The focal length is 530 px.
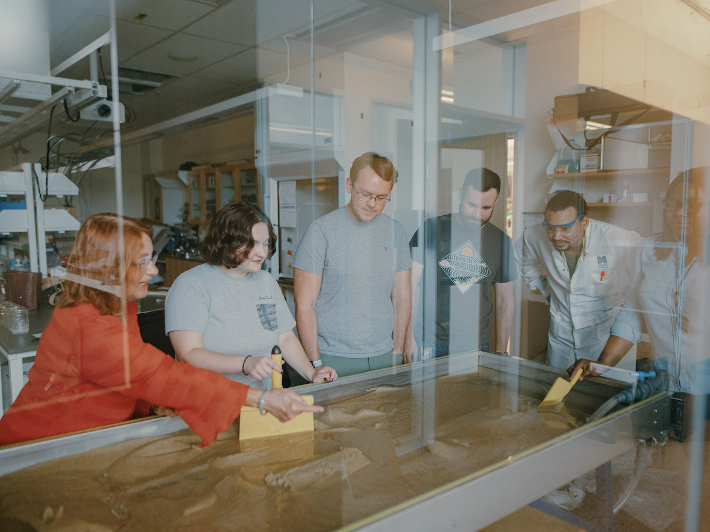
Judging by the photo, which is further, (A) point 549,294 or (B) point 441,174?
(B) point 441,174

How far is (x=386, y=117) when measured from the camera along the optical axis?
335 cm

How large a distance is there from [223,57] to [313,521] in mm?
3628

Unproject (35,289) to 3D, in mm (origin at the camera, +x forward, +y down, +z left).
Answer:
(2122, 93, 1272)

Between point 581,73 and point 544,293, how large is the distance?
52.5 inches

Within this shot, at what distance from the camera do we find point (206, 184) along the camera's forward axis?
508 centimetres

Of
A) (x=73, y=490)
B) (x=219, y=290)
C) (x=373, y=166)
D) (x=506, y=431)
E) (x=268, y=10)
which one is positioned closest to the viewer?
(x=73, y=490)

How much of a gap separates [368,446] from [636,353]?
1.49m

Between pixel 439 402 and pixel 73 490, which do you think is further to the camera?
pixel 439 402

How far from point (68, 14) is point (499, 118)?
8.08 ft

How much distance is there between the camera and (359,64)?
3506 millimetres

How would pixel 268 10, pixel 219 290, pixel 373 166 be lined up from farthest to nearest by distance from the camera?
pixel 268 10 > pixel 373 166 > pixel 219 290

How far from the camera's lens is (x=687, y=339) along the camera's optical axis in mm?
2050

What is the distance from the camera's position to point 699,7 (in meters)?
2.14

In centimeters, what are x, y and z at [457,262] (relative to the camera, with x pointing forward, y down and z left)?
(260, -2, -51)

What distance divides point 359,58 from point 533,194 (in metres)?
1.45

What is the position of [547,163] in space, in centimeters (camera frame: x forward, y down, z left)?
(316, -62, -117)

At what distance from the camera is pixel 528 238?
2.73 metres

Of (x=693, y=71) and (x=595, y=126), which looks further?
(x=595, y=126)

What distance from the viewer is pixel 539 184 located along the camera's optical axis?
317 cm

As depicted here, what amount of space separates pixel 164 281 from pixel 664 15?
12.8 feet

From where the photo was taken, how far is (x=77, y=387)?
3.89 ft

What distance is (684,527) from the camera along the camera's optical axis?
1.77 metres
